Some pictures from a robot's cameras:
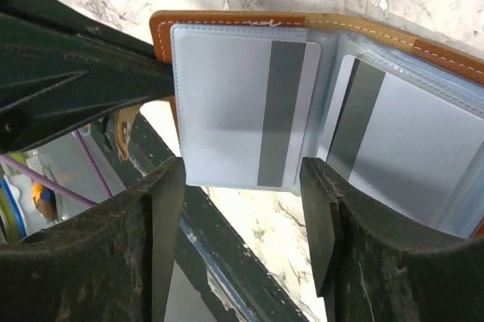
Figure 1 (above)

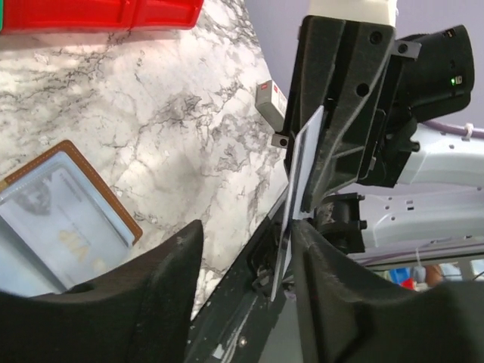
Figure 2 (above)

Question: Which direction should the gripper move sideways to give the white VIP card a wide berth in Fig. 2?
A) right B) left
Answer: A

